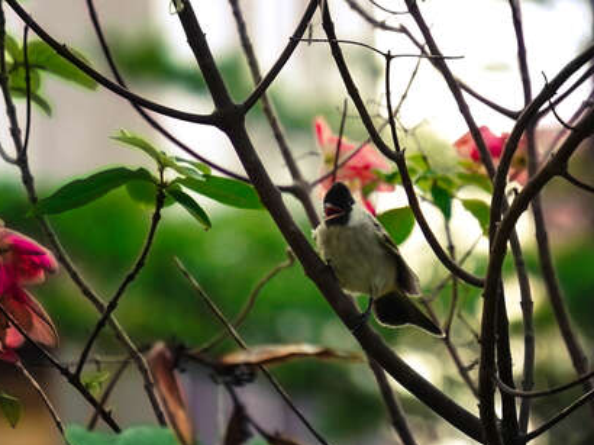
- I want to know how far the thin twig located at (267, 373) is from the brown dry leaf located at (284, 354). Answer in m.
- 0.22 m.
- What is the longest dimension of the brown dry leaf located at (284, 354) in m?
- 0.13 m.
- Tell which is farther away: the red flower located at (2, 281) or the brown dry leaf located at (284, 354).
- The red flower.
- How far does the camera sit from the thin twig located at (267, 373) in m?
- 1.82 m.
